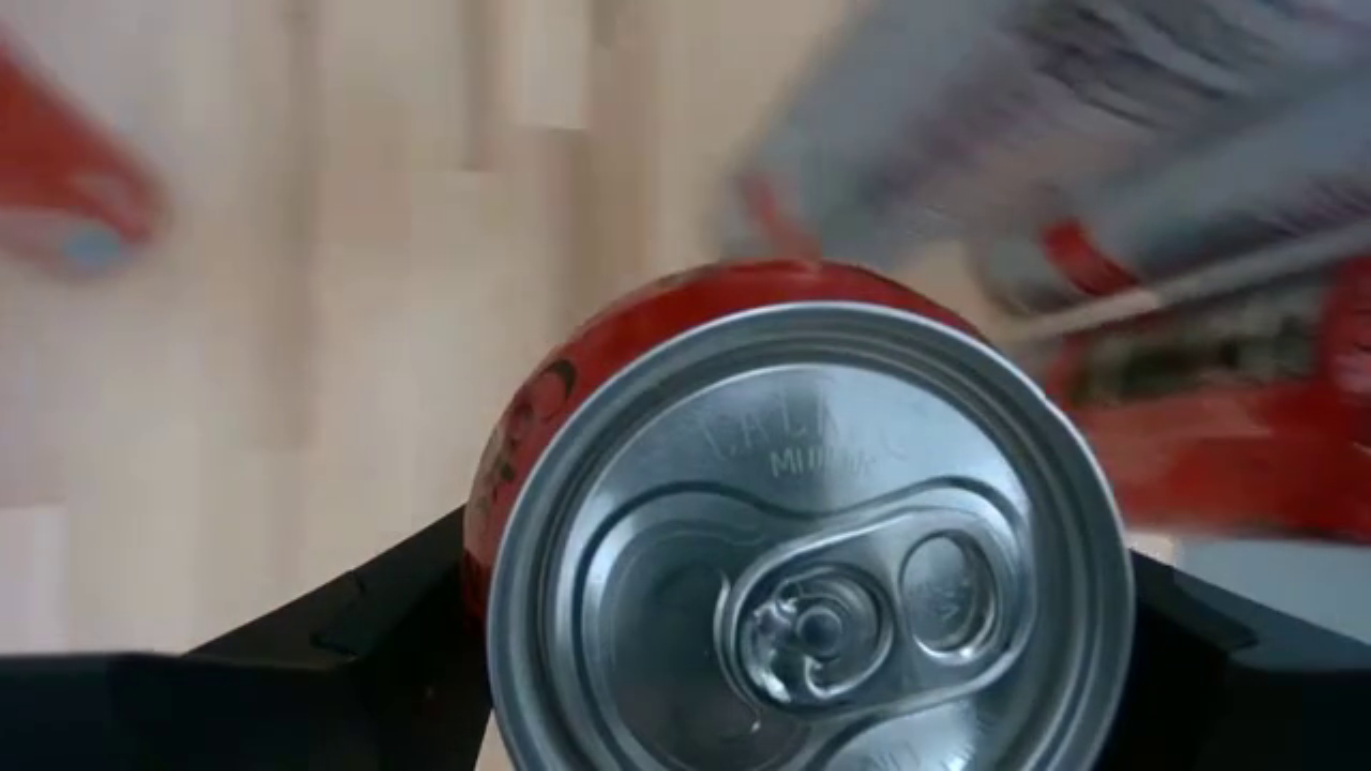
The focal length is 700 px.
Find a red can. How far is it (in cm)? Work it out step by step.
Position in the image: (1211, 388)
Edge pixels: (1207, 300), (1207, 527)
Size in pixels = 527 - 300 = 227 px
Real size ≈ 5.4 cm
Distance from the camera = focal length · real size / size in pixels = 700 · 5.4 / 227 = 16.7 cm
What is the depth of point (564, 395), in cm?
6.6
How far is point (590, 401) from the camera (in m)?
0.06
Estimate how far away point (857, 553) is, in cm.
6.5
